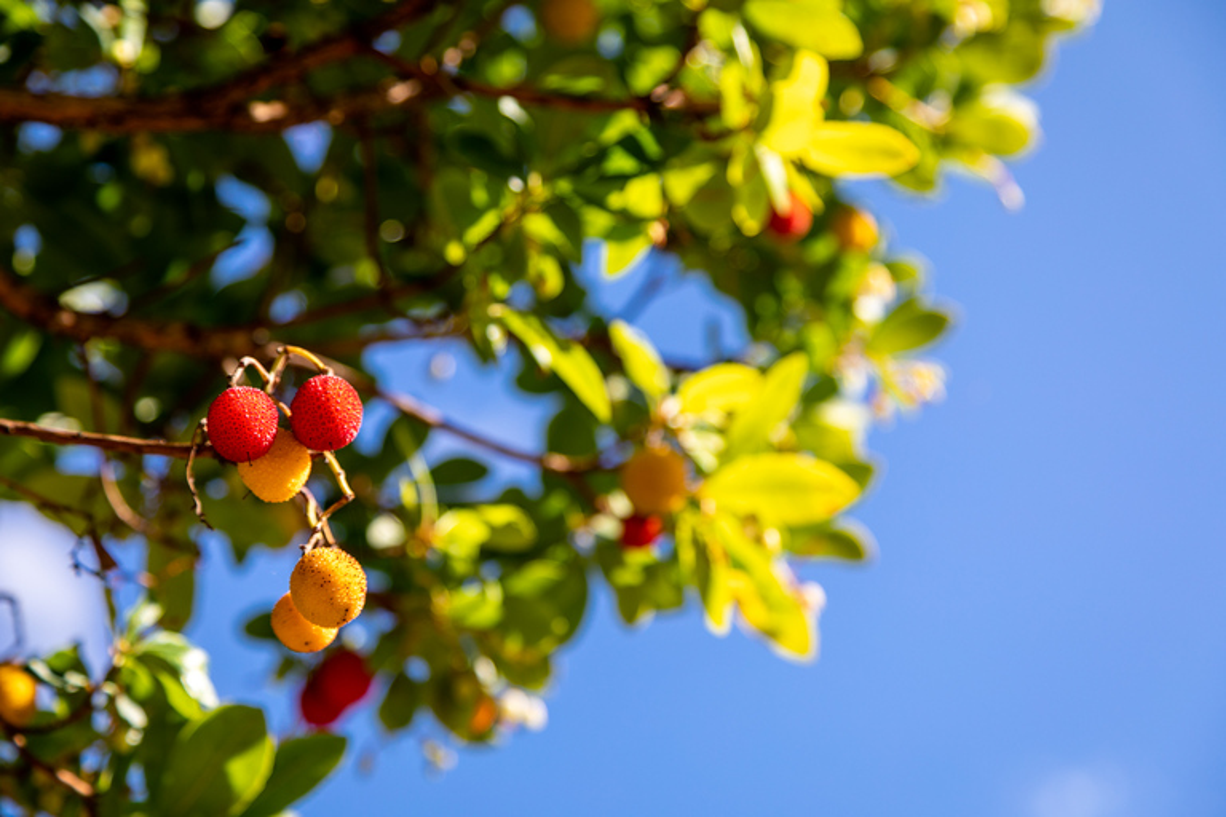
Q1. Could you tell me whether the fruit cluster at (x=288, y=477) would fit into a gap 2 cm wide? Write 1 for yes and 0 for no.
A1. 0

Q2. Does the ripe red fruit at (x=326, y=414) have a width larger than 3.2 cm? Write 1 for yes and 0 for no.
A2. 0

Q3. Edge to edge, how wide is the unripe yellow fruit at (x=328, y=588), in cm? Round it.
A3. 2 cm

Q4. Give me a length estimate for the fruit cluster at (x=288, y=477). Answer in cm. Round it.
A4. 7 cm

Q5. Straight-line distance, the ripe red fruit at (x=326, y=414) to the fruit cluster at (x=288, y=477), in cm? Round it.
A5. 2 cm

